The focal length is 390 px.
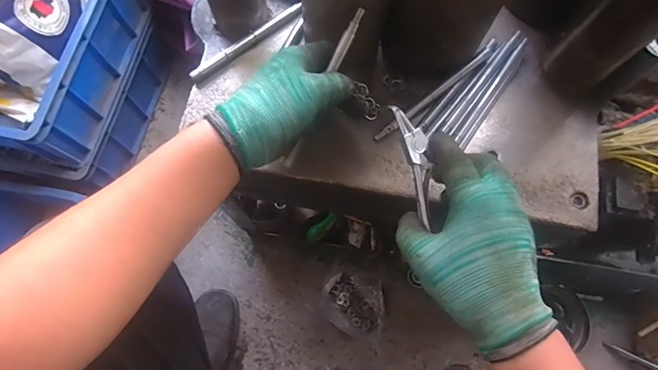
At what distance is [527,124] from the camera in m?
0.445

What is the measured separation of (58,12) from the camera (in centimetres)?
68.1

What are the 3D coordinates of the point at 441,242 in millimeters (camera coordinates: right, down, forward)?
(84, 43, 291)

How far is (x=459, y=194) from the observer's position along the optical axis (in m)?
0.292

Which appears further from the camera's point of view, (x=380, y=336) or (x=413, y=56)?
(x=380, y=336)

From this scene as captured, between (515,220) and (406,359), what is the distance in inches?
23.38

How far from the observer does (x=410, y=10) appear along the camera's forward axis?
1.469 ft

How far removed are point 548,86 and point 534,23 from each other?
80 millimetres

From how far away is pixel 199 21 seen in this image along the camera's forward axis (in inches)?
18.60

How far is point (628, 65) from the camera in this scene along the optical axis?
1.351 ft

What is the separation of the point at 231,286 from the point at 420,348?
1.327 ft

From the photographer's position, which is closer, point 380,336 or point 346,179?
point 346,179

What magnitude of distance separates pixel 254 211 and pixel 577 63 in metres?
0.616

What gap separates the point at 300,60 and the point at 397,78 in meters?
0.150

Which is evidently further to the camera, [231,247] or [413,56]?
[231,247]

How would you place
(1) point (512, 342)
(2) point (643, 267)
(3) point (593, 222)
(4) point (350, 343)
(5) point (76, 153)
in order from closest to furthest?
(1) point (512, 342) < (3) point (593, 222) < (2) point (643, 267) < (5) point (76, 153) < (4) point (350, 343)

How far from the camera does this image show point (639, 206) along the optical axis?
19.87 inches

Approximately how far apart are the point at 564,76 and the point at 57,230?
1.687 ft

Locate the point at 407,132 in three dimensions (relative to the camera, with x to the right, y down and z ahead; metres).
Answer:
(0.066, -0.044, 0.329)

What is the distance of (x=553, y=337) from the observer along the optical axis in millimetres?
266

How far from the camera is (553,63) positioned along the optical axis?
444mm

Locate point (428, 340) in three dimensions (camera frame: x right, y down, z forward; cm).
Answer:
(20.4, 31.7, 79.5)

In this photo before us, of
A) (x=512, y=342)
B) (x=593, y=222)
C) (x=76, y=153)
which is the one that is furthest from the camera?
(x=76, y=153)
